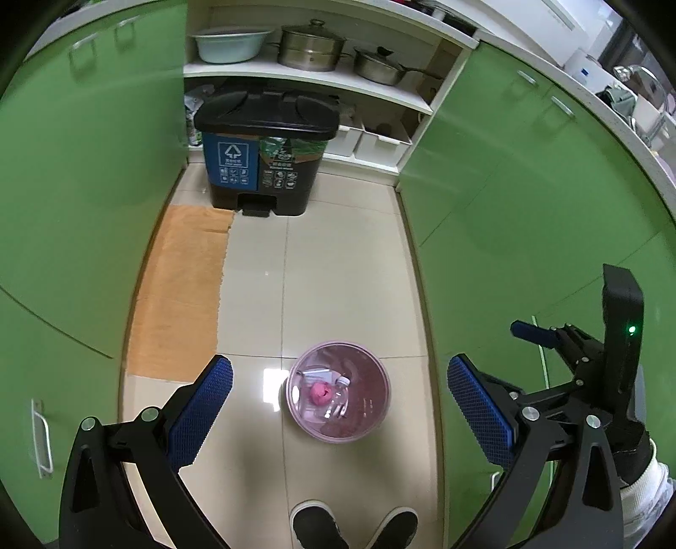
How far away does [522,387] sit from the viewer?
413 mm

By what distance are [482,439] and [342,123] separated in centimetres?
109.2

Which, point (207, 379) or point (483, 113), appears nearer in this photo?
point (207, 379)

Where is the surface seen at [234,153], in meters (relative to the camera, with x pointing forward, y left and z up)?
(0.614, 0.295, 0.371)

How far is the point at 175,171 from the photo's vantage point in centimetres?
76.6

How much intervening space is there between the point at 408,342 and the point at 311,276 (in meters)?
0.37

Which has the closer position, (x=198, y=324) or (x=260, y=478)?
(x=260, y=478)

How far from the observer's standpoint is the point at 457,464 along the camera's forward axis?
1.795 feet

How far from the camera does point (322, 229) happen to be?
90.5cm

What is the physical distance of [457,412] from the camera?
605mm

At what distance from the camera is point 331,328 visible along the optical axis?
751mm

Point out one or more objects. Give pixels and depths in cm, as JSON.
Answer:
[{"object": "pink crumpled ball", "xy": [320, 394], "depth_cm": 60.7}, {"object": "orange mat", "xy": [182, 292], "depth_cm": 66.7}, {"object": "black two-lid pedal bin", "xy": [266, 161], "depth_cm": 65.3}, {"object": "small pink wastebasket", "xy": [372, 422], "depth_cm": 48.3}]

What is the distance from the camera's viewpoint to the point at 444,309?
2.410 feet

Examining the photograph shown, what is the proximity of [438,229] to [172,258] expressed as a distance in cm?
85.9

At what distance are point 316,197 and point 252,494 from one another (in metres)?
1.02

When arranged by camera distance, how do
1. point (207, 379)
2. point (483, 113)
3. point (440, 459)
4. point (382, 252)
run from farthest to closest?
point (382, 252) > point (440, 459) > point (483, 113) > point (207, 379)

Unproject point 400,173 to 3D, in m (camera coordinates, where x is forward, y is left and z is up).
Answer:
(1.055, -0.267, 0.501)

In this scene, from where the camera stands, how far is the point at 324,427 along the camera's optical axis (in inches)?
22.22
